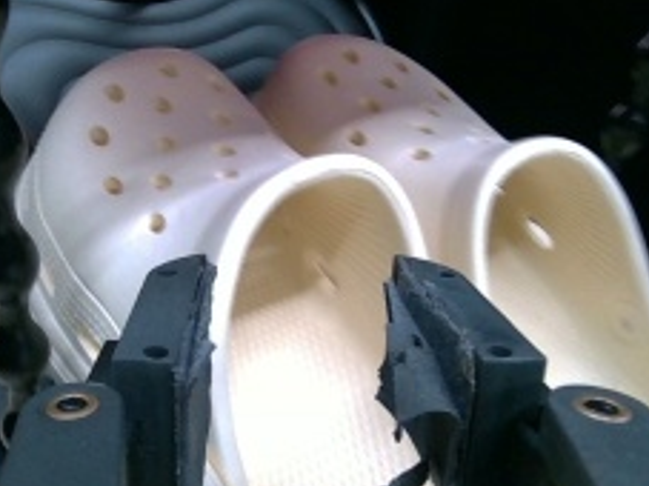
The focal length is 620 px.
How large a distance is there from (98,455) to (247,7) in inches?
13.87

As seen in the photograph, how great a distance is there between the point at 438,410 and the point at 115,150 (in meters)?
0.15

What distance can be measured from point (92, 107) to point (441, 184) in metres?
0.12

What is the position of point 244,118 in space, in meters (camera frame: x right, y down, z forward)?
(-0.029, -0.045, 0.224)

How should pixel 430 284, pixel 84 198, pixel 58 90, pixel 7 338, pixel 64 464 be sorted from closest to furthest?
1. pixel 64 464
2. pixel 430 284
3. pixel 7 338
4. pixel 84 198
5. pixel 58 90

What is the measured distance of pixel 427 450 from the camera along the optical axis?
0.285 ft

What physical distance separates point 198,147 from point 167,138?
0.01 m

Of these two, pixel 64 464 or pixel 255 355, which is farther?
pixel 255 355

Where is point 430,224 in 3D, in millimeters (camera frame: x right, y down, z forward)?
(33, -6, 207)

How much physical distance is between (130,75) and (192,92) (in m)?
0.02

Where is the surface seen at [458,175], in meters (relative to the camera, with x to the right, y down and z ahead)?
(0.043, -0.022, 0.212)

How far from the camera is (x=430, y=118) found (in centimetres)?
25.1

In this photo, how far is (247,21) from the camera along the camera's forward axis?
36.9 cm

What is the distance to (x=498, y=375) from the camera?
0.08 metres

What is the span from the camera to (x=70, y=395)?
6.8 cm

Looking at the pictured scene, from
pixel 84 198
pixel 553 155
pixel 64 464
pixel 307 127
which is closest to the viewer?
pixel 64 464

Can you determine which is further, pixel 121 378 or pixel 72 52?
pixel 72 52

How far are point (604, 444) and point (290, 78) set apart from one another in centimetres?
22.1

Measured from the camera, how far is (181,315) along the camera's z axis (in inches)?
3.34

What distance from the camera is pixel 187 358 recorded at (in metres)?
0.08

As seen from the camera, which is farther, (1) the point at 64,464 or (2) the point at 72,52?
(2) the point at 72,52

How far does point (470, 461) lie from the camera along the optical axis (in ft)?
0.26

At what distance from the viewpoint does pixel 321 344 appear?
202 millimetres
